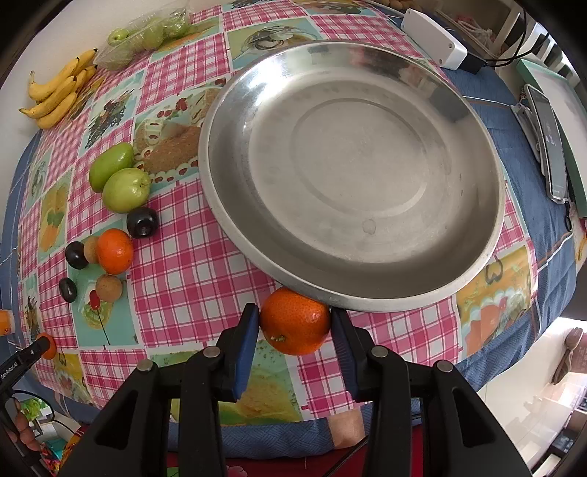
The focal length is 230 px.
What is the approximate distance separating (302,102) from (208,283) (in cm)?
16.7

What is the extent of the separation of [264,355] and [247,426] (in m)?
0.068

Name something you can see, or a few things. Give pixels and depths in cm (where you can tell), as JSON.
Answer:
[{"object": "phone", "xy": [550, 142]}, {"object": "white box", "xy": [433, 38]}, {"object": "orange", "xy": [295, 321], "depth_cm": 10.9}, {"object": "big metal dish", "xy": [352, 175], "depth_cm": 15.5}, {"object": "tablecloth", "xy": [190, 271], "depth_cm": 15.2}]

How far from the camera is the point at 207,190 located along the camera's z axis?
0.125 m

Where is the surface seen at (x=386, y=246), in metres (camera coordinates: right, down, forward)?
(0.065, -0.004, 0.146)

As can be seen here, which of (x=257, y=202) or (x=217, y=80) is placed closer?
(x=257, y=202)

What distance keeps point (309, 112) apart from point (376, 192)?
0.089m

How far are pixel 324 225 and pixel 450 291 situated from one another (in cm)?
9.3

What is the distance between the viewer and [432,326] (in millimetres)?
134

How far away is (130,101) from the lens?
186 mm

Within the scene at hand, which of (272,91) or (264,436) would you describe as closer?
(264,436)

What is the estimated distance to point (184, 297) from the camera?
0.493ft

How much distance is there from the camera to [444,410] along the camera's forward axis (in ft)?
0.145

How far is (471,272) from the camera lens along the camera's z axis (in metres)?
0.108

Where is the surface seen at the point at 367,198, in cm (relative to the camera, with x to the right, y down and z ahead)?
(5.4, -3.9, 15.2)

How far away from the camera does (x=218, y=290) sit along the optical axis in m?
0.150

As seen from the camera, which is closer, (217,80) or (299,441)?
(299,441)

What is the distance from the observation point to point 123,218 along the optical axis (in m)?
0.164
